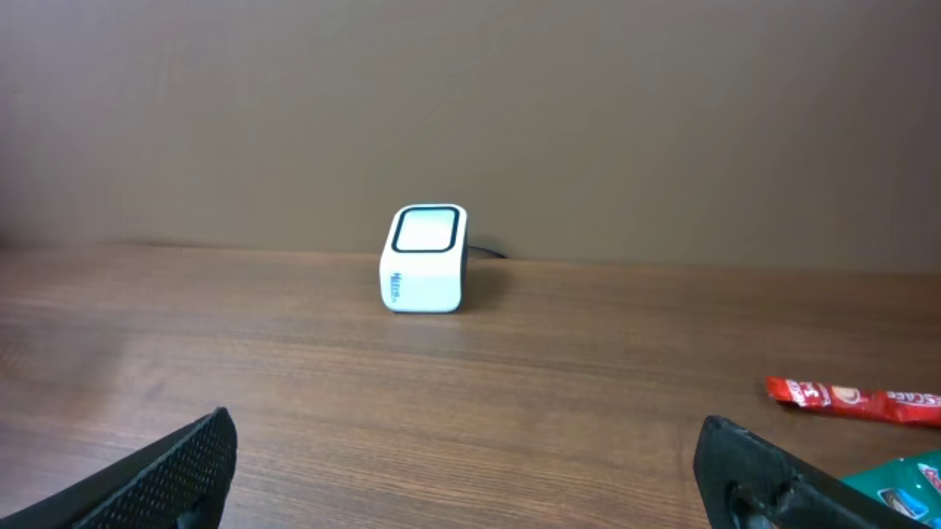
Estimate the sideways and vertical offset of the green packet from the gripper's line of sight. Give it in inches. 9.0 to the right / 5.5 down
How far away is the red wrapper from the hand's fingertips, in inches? 16.2
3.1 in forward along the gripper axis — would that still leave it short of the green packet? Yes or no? yes
